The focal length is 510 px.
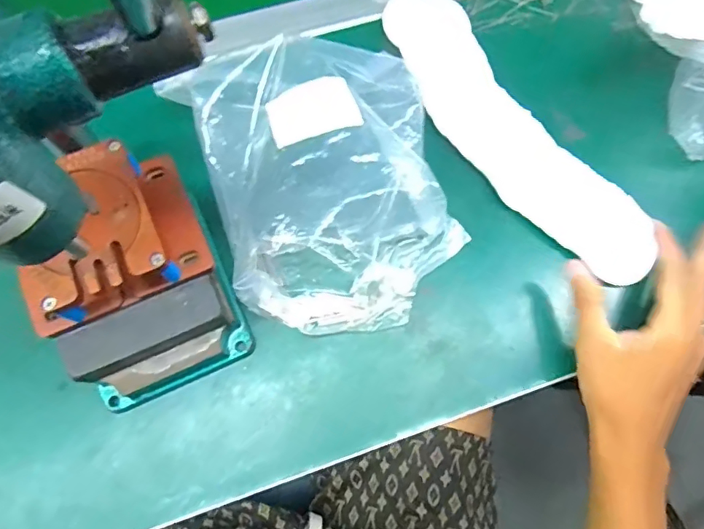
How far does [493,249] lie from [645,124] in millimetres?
193

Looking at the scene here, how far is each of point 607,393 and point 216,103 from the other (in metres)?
0.334

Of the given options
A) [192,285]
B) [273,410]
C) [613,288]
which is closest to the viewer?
[192,285]

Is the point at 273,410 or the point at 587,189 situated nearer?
the point at 273,410

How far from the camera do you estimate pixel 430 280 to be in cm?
38.8

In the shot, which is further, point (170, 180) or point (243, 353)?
point (243, 353)

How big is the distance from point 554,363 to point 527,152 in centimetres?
16.9

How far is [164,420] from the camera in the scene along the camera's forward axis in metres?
0.359

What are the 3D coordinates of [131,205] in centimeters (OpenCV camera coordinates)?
(-12.8, -3.4, 29.4)

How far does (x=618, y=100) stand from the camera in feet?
1.496

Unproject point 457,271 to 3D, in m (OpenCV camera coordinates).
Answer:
(0.081, 0.005, 0.393)

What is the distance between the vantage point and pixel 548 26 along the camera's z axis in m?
0.463

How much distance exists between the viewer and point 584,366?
1.150 feet

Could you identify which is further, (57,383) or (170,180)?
(57,383)

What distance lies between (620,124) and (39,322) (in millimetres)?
474

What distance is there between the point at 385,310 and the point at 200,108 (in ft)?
0.644

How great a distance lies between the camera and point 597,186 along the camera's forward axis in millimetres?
406

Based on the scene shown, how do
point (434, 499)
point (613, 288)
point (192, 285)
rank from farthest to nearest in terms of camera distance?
1. point (434, 499)
2. point (613, 288)
3. point (192, 285)

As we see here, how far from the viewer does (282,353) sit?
376 mm

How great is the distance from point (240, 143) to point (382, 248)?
13.2 centimetres

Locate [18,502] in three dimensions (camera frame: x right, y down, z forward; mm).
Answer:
(-226, 162, 343)

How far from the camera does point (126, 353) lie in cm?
31.7

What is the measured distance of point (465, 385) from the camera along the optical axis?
0.376 m
